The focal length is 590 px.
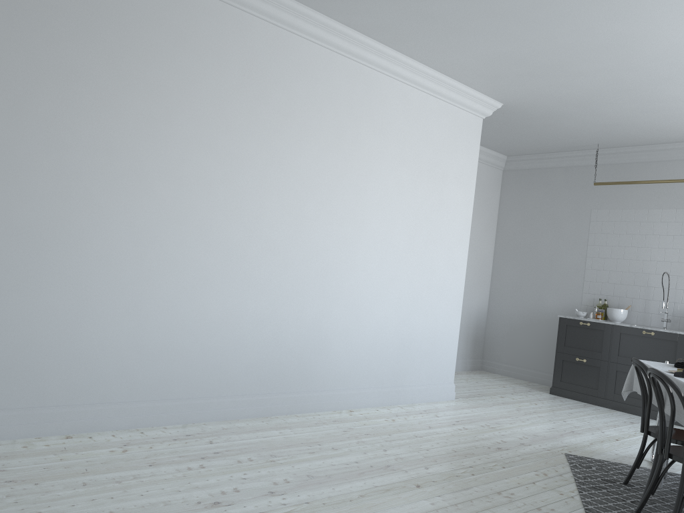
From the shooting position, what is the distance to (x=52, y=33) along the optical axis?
12.0 feet

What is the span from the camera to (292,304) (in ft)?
16.5

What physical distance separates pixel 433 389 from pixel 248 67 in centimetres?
376

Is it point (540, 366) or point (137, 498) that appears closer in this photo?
point (137, 498)

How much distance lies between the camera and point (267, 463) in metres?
3.72

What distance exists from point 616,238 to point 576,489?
4861 millimetres

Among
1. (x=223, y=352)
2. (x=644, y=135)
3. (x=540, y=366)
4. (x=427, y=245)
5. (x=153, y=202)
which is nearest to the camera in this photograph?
(x=153, y=202)

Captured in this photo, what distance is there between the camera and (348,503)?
3.23 meters

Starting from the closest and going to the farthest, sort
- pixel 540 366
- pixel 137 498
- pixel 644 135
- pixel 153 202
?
pixel 137 498, pixel 153 202, pixel 644 135, pixel 540 366

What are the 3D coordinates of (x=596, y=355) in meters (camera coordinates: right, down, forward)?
(3.15, 1.22, 7.35)

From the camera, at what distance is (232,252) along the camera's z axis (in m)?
4.61

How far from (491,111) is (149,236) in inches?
165

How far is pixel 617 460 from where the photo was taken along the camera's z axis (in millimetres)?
4794

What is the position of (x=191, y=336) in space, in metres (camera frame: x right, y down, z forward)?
(-1.12, 0.60, 4.41)

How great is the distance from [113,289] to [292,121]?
6.51ft

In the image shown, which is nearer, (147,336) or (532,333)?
(147,336)

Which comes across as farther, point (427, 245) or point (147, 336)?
point (427, 245)

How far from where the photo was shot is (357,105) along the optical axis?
17.7ft

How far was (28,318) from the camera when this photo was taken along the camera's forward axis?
12.0 ft

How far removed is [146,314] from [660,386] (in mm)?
3449

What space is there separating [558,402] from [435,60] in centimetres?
432

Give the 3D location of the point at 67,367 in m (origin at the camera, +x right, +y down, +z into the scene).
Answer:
(-1.78, 0.72, 3.84)

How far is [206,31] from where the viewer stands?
14.3 feet
